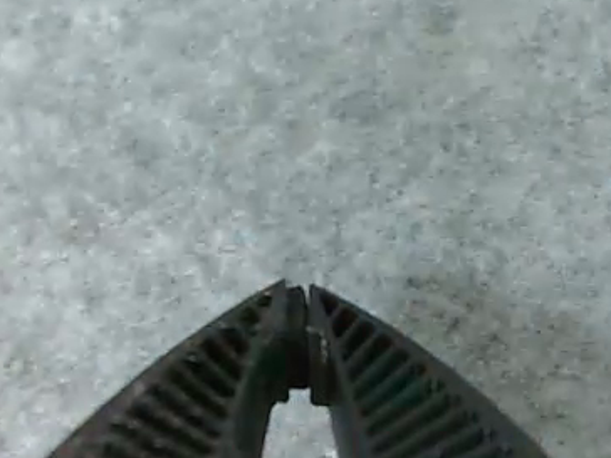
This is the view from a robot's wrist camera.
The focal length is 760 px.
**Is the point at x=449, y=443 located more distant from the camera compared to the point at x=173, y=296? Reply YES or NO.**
NO.

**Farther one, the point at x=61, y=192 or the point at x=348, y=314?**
The point at x=61, y=192.

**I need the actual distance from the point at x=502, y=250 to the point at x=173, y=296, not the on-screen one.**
64 mm.

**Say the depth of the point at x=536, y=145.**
147 mm.

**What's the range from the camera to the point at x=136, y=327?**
146 mm.

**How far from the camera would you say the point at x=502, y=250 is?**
147 mm.

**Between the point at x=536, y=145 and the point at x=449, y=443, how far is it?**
74 mm.

